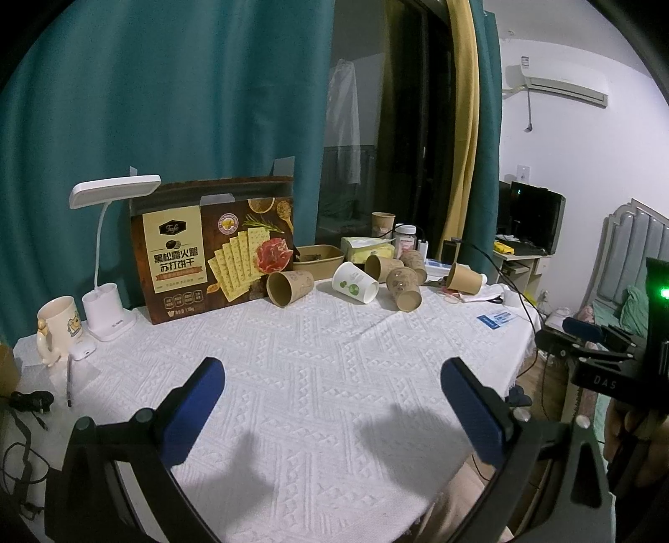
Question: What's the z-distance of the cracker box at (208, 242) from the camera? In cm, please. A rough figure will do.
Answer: 44 cm

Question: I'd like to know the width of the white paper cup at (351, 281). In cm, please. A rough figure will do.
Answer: 6 cm

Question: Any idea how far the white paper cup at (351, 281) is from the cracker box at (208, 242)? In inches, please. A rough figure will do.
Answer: 12 in

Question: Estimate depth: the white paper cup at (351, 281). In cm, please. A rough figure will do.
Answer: 54 cm

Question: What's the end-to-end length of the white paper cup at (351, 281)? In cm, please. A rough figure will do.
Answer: 10 cm

